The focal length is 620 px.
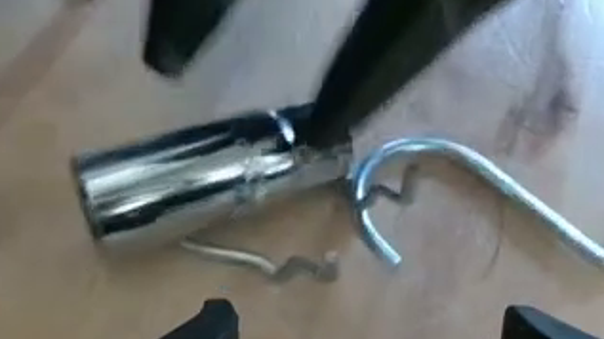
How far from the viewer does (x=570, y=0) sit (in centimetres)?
19.0

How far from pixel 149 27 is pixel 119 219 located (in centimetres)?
4.3

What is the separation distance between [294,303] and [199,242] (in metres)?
0.025

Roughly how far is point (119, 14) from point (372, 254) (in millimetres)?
97

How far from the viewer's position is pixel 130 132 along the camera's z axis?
5.94 inches

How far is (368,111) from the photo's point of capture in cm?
12.3

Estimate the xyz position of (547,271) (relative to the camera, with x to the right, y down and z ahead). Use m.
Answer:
(0.055, 0.023, 0.137)

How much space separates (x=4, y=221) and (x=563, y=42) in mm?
154

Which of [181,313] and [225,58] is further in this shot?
[225,58]

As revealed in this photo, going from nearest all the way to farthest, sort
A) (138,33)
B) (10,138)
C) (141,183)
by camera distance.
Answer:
(141,183) < (10,138) < (138,33)

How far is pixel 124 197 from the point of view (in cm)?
12.2

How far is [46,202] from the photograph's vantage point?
13.8 centimetres

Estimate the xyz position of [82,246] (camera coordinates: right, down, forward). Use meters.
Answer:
(-0.048, 0.017, 0.133)

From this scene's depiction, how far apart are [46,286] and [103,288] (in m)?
0.012

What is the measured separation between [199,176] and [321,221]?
3.1 centimetres

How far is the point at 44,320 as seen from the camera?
12.3cm

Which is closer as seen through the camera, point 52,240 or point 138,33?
point 52,240

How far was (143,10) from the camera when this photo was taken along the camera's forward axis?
175mm

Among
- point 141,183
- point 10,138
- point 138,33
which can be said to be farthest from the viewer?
point 138,33

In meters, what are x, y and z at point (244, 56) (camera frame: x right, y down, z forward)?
(-0.015, -0.030, 0.167)

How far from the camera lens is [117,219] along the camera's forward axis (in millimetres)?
122

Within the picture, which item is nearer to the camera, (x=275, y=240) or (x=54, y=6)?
(x=275, y=240)

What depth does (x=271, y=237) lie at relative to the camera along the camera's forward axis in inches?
5.40
